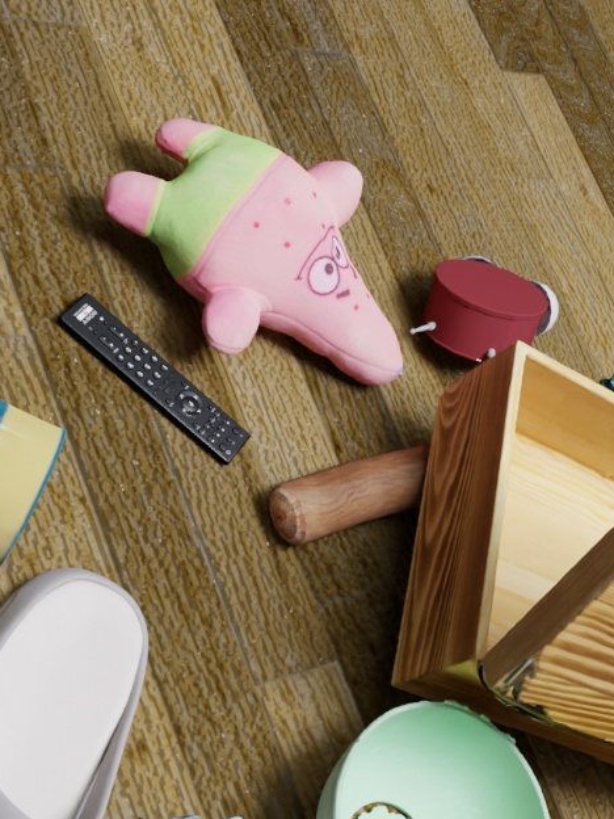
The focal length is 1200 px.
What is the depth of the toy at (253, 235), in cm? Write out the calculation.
Endpoints: (110, 178), (401, 374)
Physical span ≈ 24.2 cm
Span in pixels = √((401 − 110)² + (374 − 178)²) = 351 px
Distance = focal length × physical span / span in pixels = 1200 × 24.2 / 351 = 82.7 cm
